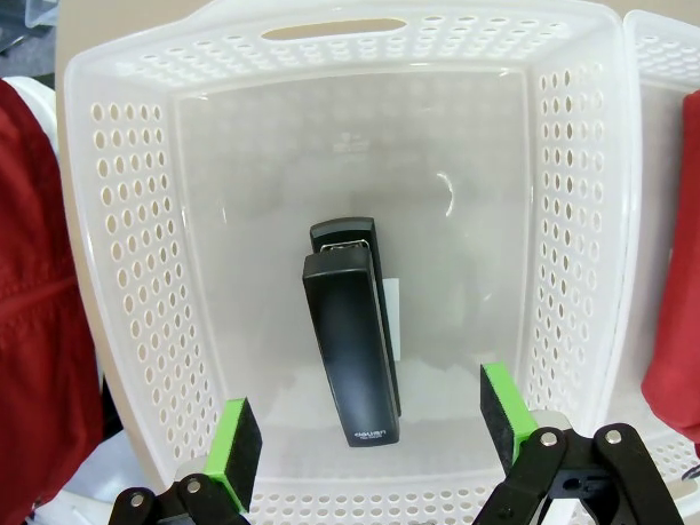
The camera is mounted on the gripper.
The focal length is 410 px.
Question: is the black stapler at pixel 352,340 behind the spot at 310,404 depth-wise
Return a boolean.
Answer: false

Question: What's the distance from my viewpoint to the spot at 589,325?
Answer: about 15.4 cm

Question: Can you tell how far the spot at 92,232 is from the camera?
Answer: about 13.9 cm

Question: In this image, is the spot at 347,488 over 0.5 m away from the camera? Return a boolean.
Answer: false

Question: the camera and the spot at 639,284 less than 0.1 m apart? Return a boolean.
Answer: false

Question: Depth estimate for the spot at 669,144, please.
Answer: about 19.0 cm

